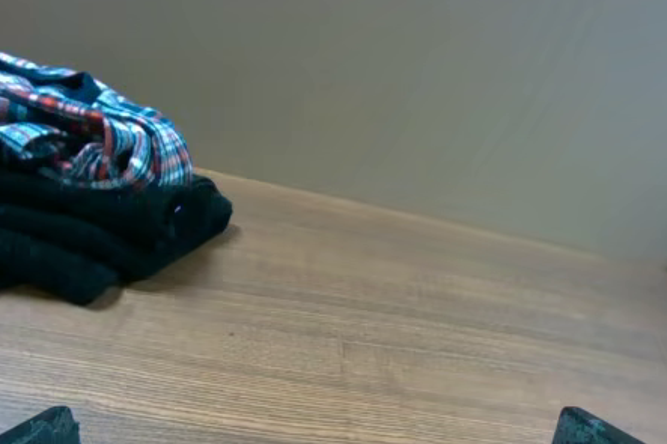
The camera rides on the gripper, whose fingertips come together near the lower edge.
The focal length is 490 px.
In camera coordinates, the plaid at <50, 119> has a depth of 0.357 meters.
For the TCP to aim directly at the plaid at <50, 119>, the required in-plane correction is 0.198 meters to the left and 0.007 meters up.
